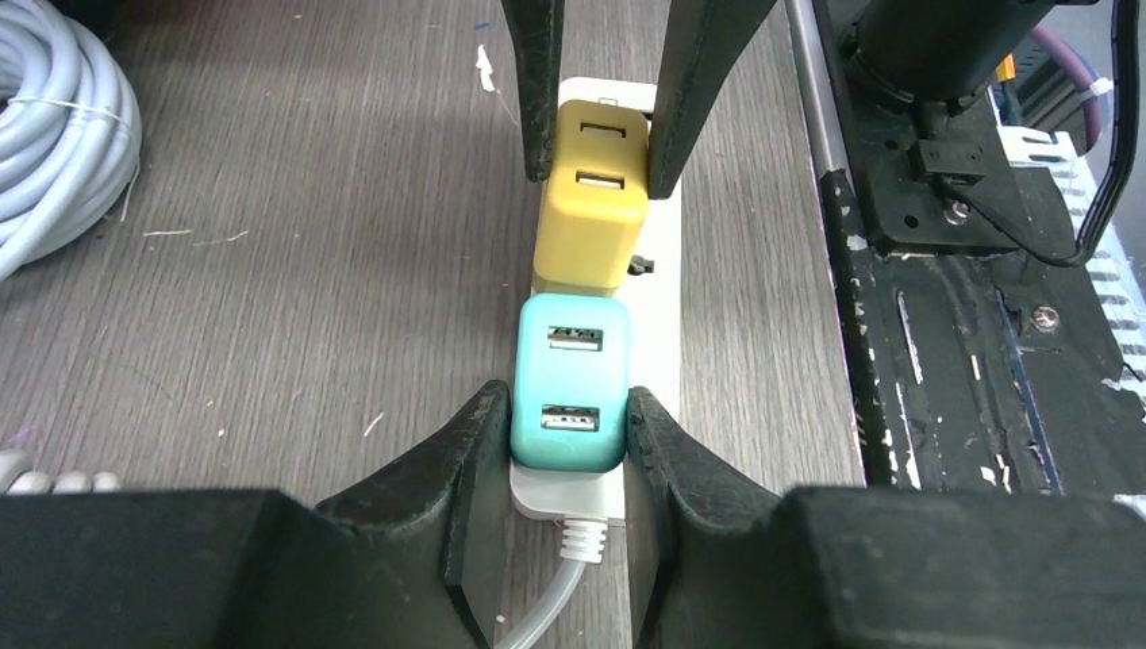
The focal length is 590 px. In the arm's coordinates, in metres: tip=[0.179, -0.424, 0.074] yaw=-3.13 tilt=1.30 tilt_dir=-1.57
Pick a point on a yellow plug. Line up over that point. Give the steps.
Yellow plug: at (595, 203)
Where the gripper would land: (563, 398)
Gap right in the picture ~ 0.006 m
Gap up in the picture ~ 0.042 m
Picture right, in the arm's axes = (cos(yaw), sin(yaw)) = (cos(-3.13), sin(-3.13)) = (-1.000, -0.012)
Picture up, in the arm's axes = (-sin(yaw), cos(yaw)) = (0.012, -1.000)
Move = gap right * picture right + gap up * picture up = 0.006 * (-1.000, -0.012) + 0.042 * (0.012, -1.000) = (-0.005, -0.042) m
Target = tip + move = (0.179, -0.424) + (-0.005, -0.042) = (0.174, -0.466) m
Distance to move = sqrt((-0.005)**2 + (-0.042)**2) = 0.042 m
Lined up to begin with (within 0.02 m)? 0.042 >= 0.02, so no
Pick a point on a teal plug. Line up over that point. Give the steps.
Teal plug: at (575, 330)
Where the gripper would land: (563, 398)
Gap right in the picture ~ 0.001 m
Gap up in the picture ~ 0.009 m
Picture right, in the arm's axes = (cos(yaw), sin(yaw)) = (cos(-3.13), sin(-3.13)) = (-1.000, -0.012)
Picture up, in the arm's axes = (-sin(yaw), cos(yaw)) = (0.012, -1.000)
Move = gap right * picture right + gap up * picture up = 0.001 * (-1.000, -0.012) + 0.009 * (0.012, -1.000) = (-0.001, -0.009) m
Target = tip + move = (0.179, -0.424) + (-0.001, -0.009) = (0.178, -0.433) m
Distance to move = sqrt((-0.001)**2 + (-0.009)**2) = 0.009 m
Lined up to begin with (within 0.02 m)? 0.009 < 0.02, so yes
